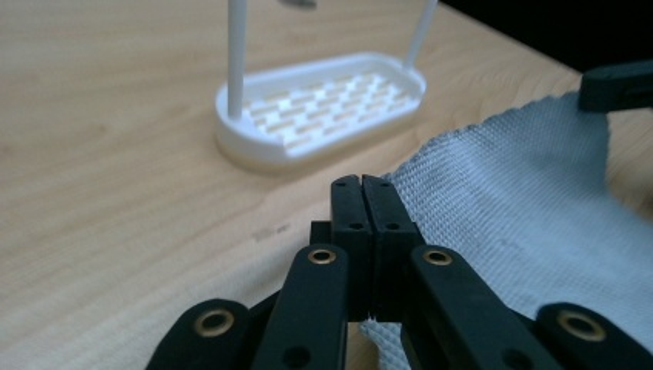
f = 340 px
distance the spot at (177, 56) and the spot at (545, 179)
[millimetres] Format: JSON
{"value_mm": 282}

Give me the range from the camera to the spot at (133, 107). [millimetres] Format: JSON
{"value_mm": 212}

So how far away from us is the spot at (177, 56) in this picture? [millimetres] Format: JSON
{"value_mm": 264}

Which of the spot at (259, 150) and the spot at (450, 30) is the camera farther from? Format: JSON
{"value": "spot at (450, 30)"}

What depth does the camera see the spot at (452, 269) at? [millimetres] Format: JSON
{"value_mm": 67}

